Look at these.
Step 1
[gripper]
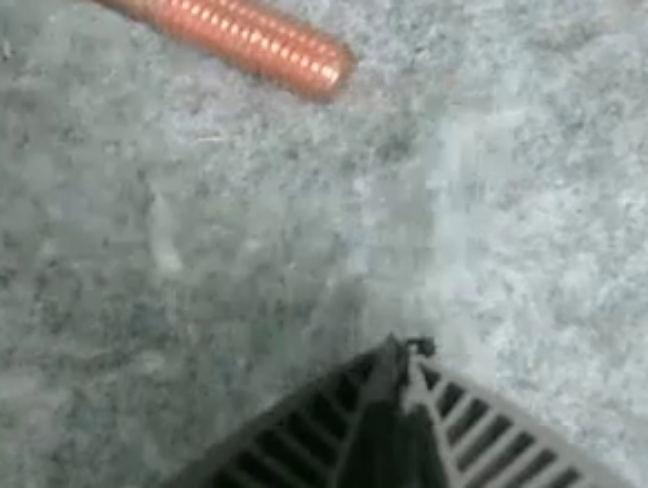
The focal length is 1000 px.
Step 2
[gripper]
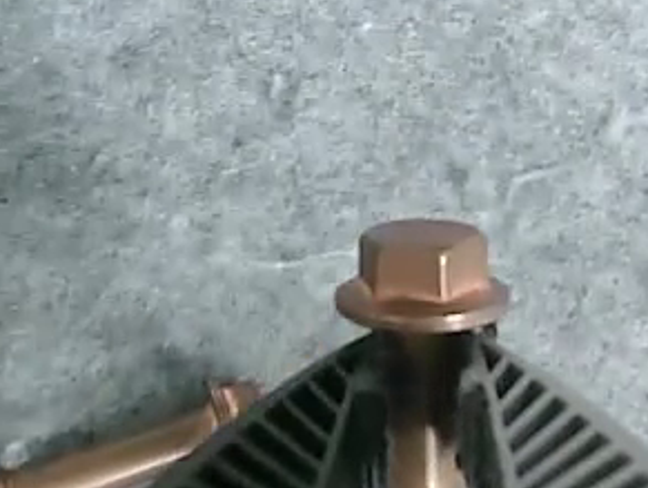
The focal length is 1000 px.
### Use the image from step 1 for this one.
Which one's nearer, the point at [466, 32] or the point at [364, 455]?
point at [364, 455]

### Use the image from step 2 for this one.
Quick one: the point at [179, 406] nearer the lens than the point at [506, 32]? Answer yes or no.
Yes

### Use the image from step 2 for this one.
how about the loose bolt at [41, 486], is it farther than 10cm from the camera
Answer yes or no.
Yes

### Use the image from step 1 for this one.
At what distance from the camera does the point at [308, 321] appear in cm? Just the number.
15.4

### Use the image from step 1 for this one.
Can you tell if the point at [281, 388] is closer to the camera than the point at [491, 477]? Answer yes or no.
No

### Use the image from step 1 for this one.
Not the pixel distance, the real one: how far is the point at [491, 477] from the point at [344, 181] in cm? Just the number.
6.3

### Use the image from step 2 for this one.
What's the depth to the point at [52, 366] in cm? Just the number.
20.3

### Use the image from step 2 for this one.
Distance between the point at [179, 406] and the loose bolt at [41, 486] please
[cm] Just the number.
2.9

